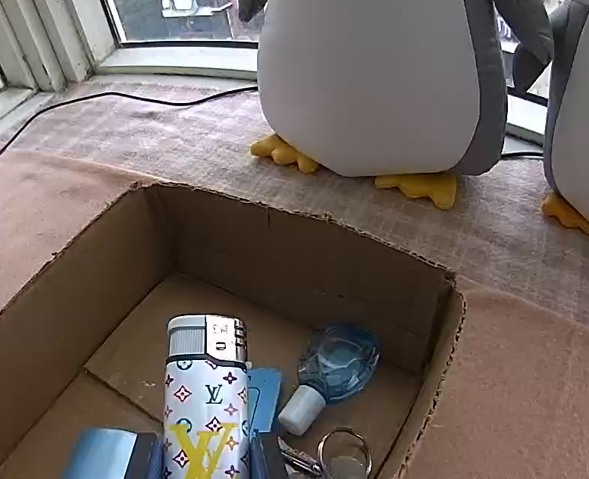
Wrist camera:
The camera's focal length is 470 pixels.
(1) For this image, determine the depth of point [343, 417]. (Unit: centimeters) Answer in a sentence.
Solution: That's 19.2cm.
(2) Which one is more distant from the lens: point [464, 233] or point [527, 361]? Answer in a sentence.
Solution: It's point [464, 233].
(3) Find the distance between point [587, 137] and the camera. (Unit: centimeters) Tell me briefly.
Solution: Somewhere near 24.3cm.
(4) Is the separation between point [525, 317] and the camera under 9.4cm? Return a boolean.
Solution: False
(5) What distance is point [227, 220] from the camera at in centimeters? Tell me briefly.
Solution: Depth: 22.0cm.
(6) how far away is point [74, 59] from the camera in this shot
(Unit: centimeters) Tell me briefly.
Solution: Around 51.6cm.
